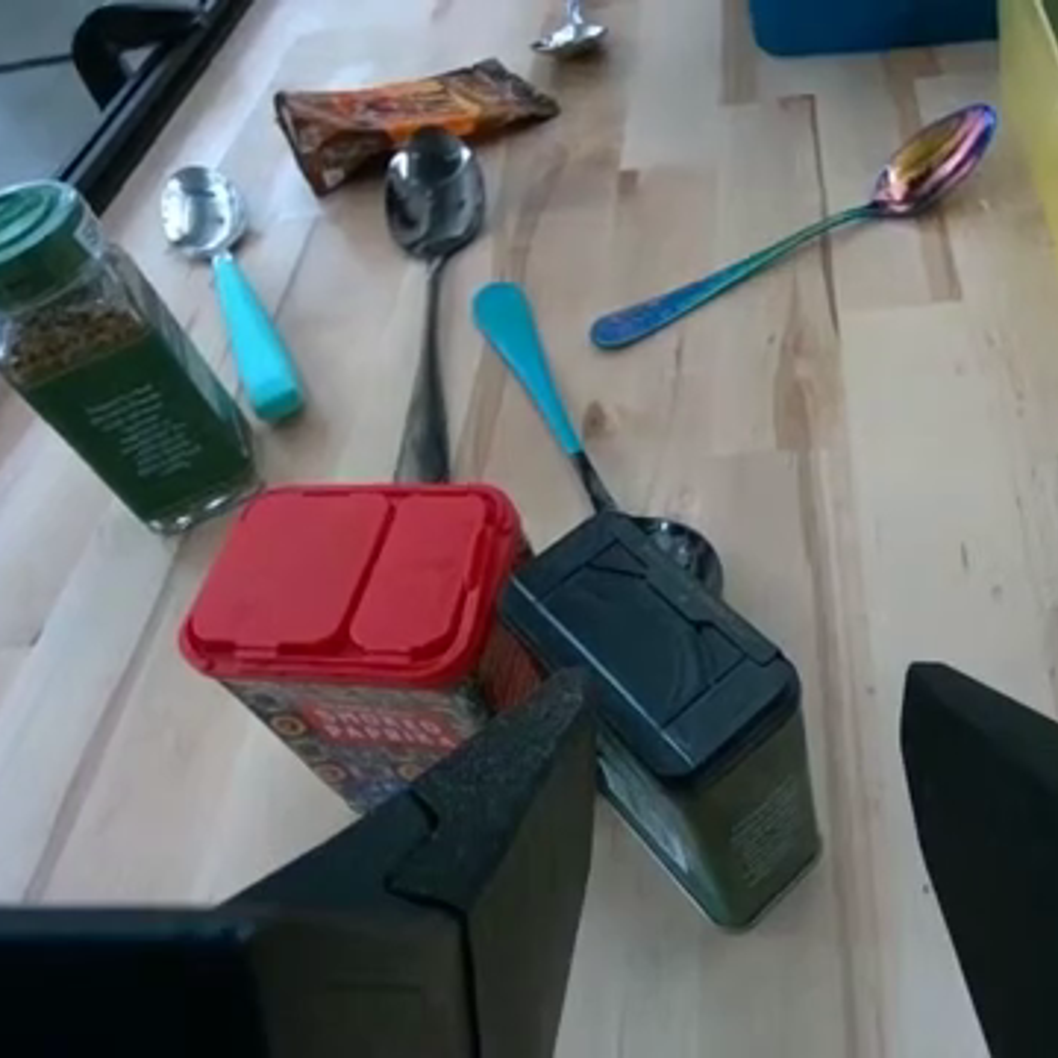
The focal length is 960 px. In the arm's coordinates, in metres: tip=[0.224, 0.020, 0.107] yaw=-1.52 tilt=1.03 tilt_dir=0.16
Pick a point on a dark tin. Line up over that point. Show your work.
Dark tin: at (671, 706)
Where the gripper would land: (814, 979)
Offset right in the image ~ -0.017 m
Offset up in the image ~ 0.024 m
Image right, in the arm's axes = (cos(yaw), sin(yaw)) = (cos(-1.52), sin(-1.52)) = (0.051, -0.999)
Image up, in the arm's axes = (-sin(yaw), cos(yaw)) = (0.999, 0.051)
Move = offset right * image right + offset up * image up = -0.017 * (0.051, -0.999) + 0.024 * (0.999, 0.051) = (0.023, 0.018) m
Target = tip + move = (0.224, 0.020) + (0.023, 0.018) = (0.247, 0.038) m
Distance to move = sqrt(0.023**2 + 0.018**2) = 0.029 m
Lined up before the move (within 0.02 m)? 0.029 >= 0.02, so no
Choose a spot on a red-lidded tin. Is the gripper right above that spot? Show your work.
Red-lidded tin: at (368, 636)
Where the gripper would land: (814, 979)
Offset right in the image ~ -0.075 m
Offset up in the image ~ 0.045 m
Image right, in the arm's axes = (cos(yaw), sin(yaw)) = (cos(-1.52), sin(-1.52)) = (0.051, -0.999)
Image up, in the arm's axes = (-sin(yaw), cos(yaw)) = (0.999, 0.051)
Move = offset right * image right + offset up * image up = -0.075 * (0.051, -0.999) + 0.045 * (0.999, 0.051) = (0.041, 0.077) m
Target = tip + move = (0.224, 0.020) + (0.041, 0.077) = (0.265, 0.097) m
Distance to move = sqrt(0.041**2 + 0.077**2) = 0.087 m
Lined up (within 0.02 m)? 0.087 >= 0.02, so no
